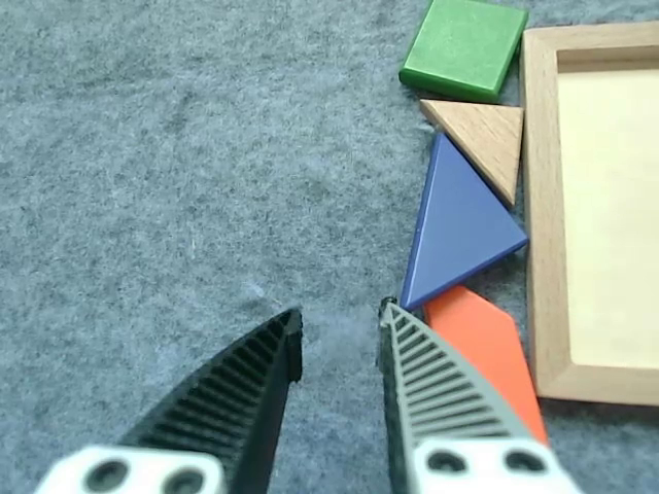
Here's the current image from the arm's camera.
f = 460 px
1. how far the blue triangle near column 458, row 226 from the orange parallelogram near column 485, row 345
Close to 3.6 cm.
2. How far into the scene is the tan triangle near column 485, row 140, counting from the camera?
About 15.2 cm.
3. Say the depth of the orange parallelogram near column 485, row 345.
13.6 cm, roughly.
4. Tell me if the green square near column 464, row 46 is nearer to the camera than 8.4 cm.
no
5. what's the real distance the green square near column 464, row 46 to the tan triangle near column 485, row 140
That's roughly 3.6 cm.
